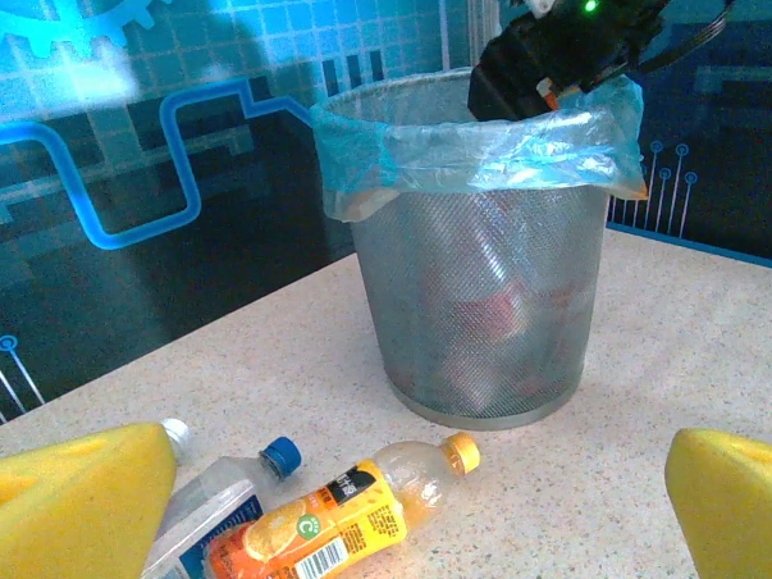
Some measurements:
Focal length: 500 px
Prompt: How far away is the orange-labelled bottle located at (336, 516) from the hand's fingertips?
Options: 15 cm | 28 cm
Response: 28 cm

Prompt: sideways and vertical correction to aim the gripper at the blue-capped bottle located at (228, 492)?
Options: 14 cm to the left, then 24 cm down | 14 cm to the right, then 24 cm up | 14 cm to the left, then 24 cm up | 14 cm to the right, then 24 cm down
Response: 14 cm to the left, then 24 cm down

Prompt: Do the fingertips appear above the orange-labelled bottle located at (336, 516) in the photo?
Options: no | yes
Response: yes

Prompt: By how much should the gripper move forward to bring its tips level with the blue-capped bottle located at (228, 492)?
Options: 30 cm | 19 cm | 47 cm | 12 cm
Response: 19 cm

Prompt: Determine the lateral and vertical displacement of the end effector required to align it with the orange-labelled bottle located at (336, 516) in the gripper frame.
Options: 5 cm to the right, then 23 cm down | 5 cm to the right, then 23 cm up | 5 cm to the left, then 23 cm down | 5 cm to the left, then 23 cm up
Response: 5 cm to the left, then 23 cm down

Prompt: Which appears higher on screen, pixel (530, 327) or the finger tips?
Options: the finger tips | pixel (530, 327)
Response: pixel (530, 327)

